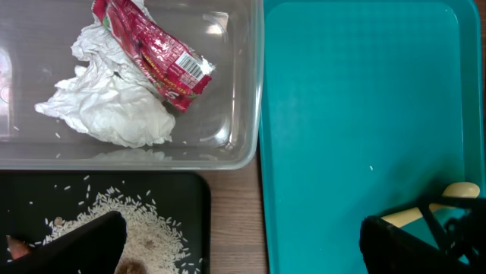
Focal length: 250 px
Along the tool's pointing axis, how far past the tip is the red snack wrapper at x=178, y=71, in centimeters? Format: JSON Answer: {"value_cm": 19.5}
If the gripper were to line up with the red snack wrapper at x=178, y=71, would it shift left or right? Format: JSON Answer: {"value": "left"}
